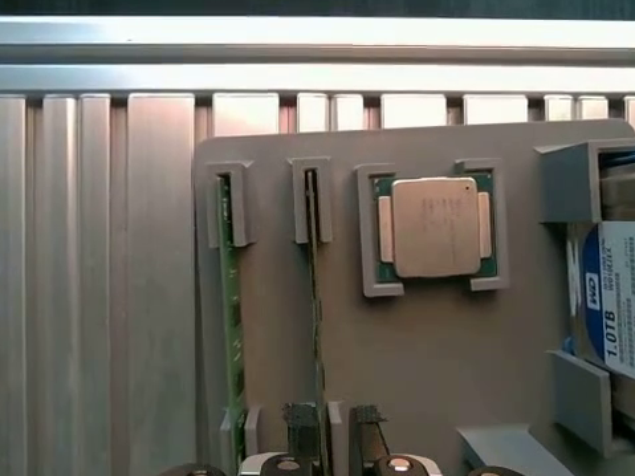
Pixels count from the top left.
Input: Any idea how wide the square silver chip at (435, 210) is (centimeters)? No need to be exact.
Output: approximately 4 centimeters
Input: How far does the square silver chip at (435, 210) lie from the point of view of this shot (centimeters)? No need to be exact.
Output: approximately 23 centimeters
